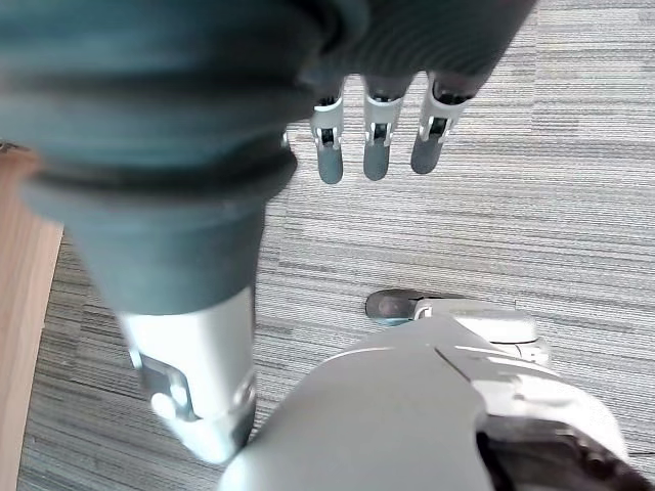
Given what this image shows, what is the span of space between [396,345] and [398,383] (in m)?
0.04

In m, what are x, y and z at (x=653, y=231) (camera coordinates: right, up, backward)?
(0.543, 0.047, -0.508)

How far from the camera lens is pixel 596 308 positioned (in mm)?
531

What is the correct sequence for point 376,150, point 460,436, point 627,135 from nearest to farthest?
point 460,436
point 376,150
point 627,135

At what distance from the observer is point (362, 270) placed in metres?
0.61

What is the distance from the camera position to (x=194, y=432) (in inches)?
3.36

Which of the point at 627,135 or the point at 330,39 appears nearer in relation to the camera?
the point at 330,39

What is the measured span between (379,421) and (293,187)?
610mm

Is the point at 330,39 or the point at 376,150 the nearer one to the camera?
the point at 330,39

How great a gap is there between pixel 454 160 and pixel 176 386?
64.2 centimetres

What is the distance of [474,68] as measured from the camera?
0.09m

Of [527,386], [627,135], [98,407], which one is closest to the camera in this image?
[527,386]

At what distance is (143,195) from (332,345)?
59.3 centimetres

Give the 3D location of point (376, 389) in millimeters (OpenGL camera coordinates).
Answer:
(22, -45, -112)

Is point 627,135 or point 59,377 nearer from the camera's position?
point 627,135

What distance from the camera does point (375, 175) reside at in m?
0.19

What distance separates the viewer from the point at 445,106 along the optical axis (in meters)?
0.13

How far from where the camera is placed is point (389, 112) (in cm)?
14.3

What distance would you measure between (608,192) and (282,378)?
65.5 cm

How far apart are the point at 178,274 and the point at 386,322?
1.795 ft

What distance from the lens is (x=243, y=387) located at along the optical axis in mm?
84

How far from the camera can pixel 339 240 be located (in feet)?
2.07

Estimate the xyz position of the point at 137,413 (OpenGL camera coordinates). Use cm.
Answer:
(-36.5, -32.0, -68.0)
